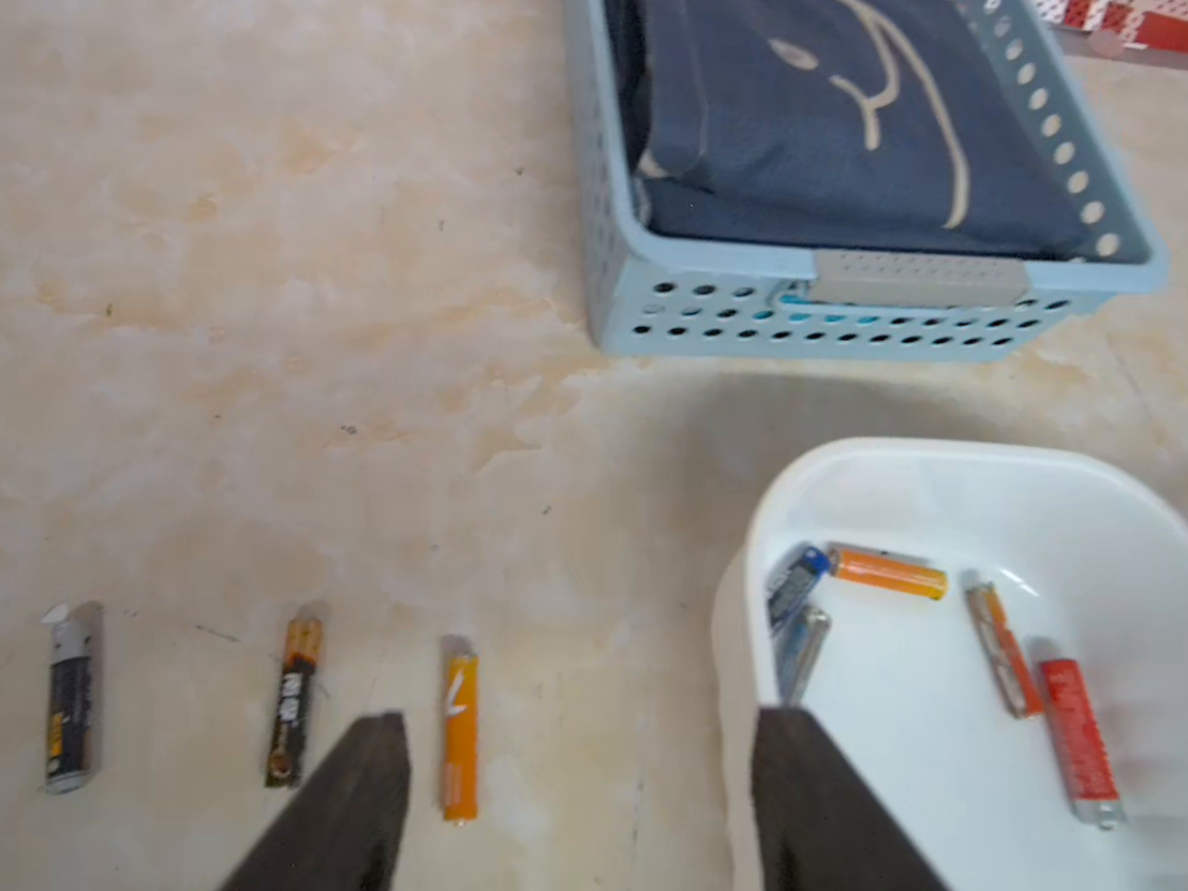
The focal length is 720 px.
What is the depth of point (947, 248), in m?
0.271
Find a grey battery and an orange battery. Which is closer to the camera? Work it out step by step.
Grey battery: at (77, 626), depth ≈ 22.1 cm
Orange battery: at (878, 568), depth ≈ 26.7 cm
Comparison: 22.1 < 26.7
Closer: grey battery
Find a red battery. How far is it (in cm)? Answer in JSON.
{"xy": [1085, 765], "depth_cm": 24.7}
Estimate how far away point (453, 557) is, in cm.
25.3
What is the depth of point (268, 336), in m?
0.279
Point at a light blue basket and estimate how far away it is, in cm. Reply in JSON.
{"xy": [678, 296], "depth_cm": 25.9}
